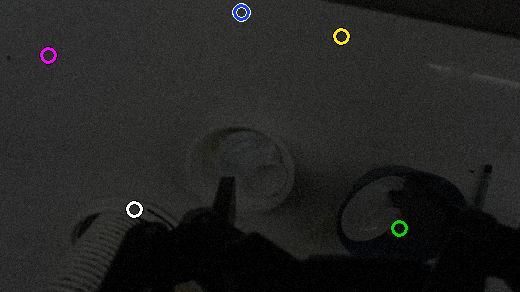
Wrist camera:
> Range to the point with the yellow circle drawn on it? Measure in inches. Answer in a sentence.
The point with the yellow circle drawn on it has a depth from the camera of 15.4 inches.
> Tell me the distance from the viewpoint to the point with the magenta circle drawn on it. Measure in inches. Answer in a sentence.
The depth of the point with the magenta circle drawn on it is 17.4 inches.
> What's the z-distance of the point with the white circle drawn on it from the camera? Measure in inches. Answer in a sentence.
From the viewpoint of this photo, the point with the white circle drawn on it is 20.5 inches away.
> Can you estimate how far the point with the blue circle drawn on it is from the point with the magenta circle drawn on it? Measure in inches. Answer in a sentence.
Straight-line distance, the point with the magenta circle drawn on it to the point with the blue circle drawn on it: 11.1 inches.
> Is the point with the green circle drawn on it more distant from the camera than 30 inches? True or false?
false
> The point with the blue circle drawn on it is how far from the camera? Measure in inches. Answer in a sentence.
The depth of the point with the blue circle drawn on it is 15.4 inches.
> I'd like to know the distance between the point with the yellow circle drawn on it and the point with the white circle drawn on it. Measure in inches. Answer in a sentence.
The Euclidean distance from the point with the yellow circle drawn on it to the point with the white circle drawn on it measures 16.4 inches.
